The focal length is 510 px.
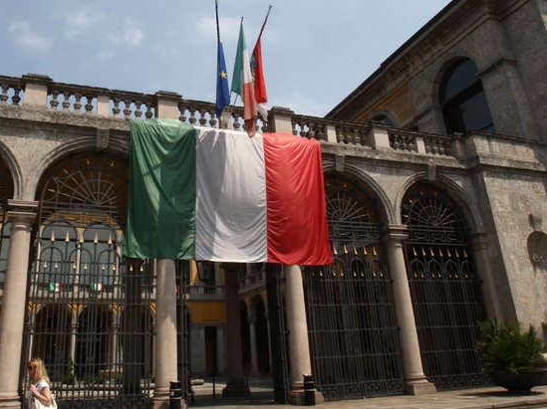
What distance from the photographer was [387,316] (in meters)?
12.3

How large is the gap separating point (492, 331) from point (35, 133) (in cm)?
1041

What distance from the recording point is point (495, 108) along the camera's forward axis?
52.6 feet

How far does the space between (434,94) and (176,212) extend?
1201 cm

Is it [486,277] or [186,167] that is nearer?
[186,167]

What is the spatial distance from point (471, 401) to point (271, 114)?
305 inches

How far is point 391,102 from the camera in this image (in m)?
20.8

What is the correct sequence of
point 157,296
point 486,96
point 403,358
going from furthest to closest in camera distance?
point 486,96, point 403,358, point 157,296

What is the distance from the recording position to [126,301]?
1044 cm

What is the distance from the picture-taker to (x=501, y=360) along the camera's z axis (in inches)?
413

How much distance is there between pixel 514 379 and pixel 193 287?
67.6ft

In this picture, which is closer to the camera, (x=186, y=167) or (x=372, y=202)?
(x=186, y=167)

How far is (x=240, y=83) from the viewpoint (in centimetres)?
1164

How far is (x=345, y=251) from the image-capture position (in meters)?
12.3

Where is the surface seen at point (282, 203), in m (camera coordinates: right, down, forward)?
(0.20, -0.02, 11.41)

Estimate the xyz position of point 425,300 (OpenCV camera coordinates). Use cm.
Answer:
(383, 240, 1271)

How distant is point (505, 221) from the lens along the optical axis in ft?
44.1

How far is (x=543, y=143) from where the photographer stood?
48.7ft

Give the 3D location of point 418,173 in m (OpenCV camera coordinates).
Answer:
(3.89, -0.83, 13.50)

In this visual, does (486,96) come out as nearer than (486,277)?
No

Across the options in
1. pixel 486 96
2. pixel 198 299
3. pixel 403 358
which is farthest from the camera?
pixel 198 299

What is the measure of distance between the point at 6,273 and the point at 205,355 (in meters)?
21.0

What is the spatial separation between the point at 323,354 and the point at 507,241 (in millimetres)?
5817
